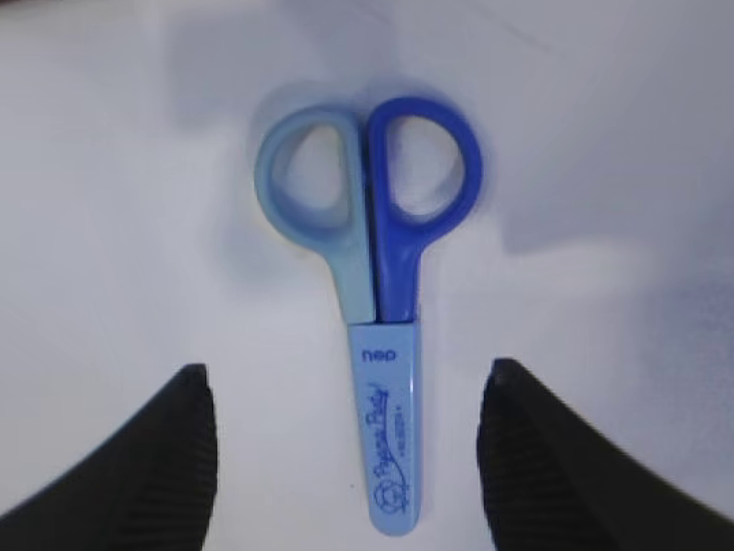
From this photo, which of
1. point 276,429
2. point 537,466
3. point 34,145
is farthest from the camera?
point 276,429

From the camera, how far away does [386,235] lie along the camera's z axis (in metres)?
0.161

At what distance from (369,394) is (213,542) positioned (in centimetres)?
7.8

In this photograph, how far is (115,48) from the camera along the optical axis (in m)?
0.153

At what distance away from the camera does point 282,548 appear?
0.211m

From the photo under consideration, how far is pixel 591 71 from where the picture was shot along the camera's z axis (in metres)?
0.148

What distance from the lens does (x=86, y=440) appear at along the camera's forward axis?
20.0 cm

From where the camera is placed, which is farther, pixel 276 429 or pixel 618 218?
pixel 276 429

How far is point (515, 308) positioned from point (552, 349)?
15 millimetres

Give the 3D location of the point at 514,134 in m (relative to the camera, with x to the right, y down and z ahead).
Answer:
(0.034, -0.033, 0.155)

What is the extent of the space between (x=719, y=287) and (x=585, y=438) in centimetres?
9.4

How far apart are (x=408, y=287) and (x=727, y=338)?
0.263 feet

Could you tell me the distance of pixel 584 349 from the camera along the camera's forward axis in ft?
0.575

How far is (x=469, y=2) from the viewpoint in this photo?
0.471 ft

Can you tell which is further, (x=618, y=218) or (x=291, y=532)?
(x=291, y=532)

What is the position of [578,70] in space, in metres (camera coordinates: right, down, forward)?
(0.047, -0.045, 0.148)

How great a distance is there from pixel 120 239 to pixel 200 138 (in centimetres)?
3.6

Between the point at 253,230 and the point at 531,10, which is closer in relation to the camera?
the point at 531,10

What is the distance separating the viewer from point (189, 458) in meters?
0.102

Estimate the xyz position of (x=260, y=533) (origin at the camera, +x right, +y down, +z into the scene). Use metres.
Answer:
(-0.032, 0.078, 0.209)

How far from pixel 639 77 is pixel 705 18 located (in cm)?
1.7

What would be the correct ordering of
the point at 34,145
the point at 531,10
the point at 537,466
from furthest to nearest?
1. the point at 34,145
2. the point at 531,10
3. the point at 537,466

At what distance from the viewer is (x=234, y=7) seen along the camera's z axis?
5.81 inches
